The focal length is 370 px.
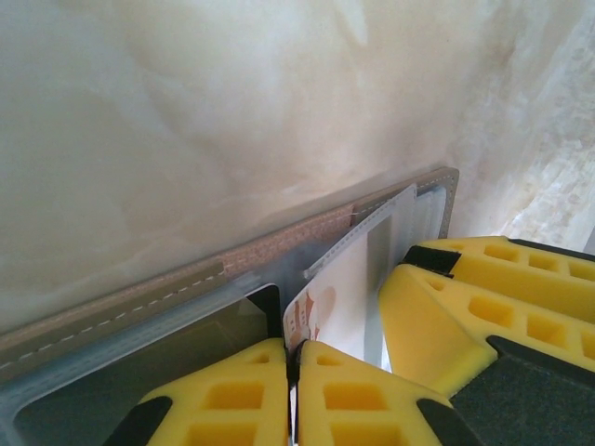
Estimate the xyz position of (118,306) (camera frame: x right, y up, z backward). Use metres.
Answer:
(-0.032, -0.015, -0.067)

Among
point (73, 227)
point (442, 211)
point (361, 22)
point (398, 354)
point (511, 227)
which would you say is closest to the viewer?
point (73, 227)

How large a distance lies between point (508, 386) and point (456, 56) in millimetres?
95

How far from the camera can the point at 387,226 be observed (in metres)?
0.113

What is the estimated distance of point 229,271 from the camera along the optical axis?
0.269 feet

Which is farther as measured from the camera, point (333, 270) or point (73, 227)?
point (333, 270)

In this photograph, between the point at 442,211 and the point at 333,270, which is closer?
the point at 333,270

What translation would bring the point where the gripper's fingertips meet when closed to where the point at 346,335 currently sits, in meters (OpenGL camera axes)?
(0.017, -0.001, -0.024)

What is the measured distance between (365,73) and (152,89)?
0.177 feet

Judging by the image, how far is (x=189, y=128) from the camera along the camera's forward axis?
0.067 m

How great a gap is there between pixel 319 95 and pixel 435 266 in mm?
72

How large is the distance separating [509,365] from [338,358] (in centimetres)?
3.6

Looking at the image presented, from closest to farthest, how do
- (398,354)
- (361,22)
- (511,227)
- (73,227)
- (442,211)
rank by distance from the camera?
1. (73,227)
2. (361,22)
3. (398,354)
4. (442,211)
5. (511,227)

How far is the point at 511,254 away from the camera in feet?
0.401

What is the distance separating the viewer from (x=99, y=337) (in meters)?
0.066

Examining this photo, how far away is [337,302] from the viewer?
0.106 metres

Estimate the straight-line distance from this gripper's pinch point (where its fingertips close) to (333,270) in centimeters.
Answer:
2.5

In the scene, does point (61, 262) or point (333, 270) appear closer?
point (61, 262)

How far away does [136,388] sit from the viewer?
0.071 meters

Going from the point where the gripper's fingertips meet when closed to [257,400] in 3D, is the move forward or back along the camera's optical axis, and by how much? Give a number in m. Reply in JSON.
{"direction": "back", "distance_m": 0.023}

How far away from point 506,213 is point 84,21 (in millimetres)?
212

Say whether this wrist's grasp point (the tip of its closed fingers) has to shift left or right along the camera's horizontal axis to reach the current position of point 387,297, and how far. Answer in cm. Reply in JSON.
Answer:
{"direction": "right", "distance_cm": 3.1}

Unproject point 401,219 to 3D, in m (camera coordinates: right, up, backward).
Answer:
(0.036, 0.002, -0.119)

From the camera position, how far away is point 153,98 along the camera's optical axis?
6.1cm

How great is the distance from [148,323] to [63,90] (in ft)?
0.143

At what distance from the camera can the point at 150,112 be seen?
0.202ft

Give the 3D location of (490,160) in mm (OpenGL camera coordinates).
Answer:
(88, 29, -161)
